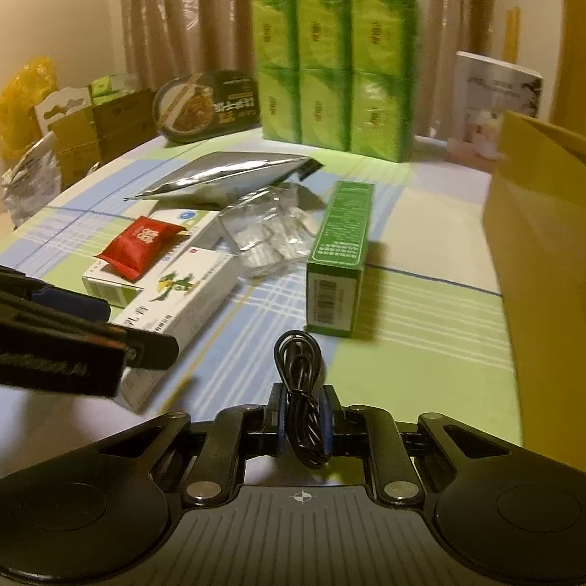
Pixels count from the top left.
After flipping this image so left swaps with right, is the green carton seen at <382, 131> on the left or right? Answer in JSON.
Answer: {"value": "left"}
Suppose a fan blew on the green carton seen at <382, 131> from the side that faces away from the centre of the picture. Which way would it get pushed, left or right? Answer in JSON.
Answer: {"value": "left"}
